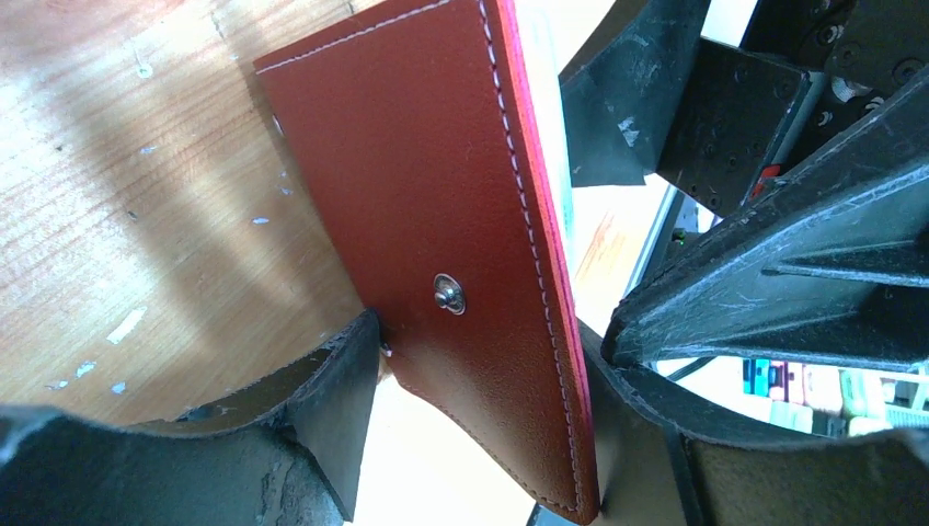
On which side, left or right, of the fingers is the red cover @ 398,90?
Left.

